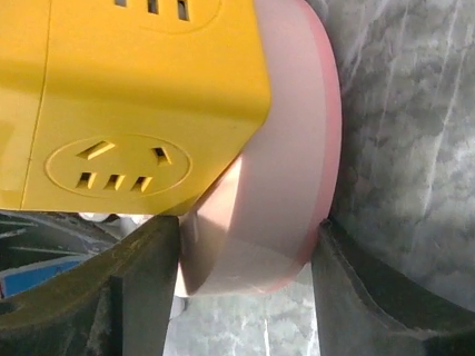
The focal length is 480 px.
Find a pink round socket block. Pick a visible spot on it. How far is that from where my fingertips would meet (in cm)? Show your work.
Where the fingertips would meet: pixel (243, 218), depth ≈ 14.9 cm
Pink round socket block: pixel (251, 221), depth ≈ 12.2 cm
Ahead = object depth − fingertip depth = 12.2 − 14.9 = -2.7 cm
Right of the fingertips ≈ 0.3 cm
Down from the fingertips ≈ -0.3 cm
Straight-line distance = √(ahead² + right² + down²) = √((-2.7)² + 0.3² + (-0.3)²) = 2.7 cm
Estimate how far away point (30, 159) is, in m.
0.103
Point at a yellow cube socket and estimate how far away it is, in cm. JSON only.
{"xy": [101, 68], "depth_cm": 9.0}
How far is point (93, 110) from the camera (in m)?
0.093
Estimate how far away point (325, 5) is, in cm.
14.2
